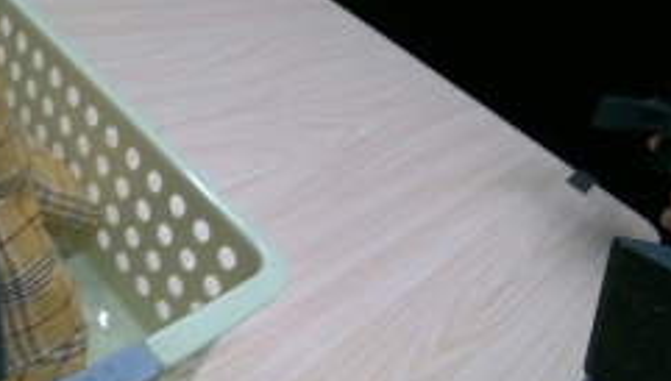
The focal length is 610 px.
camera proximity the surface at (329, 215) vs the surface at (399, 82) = The surface at (329, 215)
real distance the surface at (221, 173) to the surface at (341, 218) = 0.084 m
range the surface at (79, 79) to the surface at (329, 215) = 0.195 m
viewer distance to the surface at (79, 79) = 0.251 m
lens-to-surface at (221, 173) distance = 0.383 m
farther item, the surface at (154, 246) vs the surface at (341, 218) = The surface at (341, 218)
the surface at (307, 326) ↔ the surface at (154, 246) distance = 0.106 m
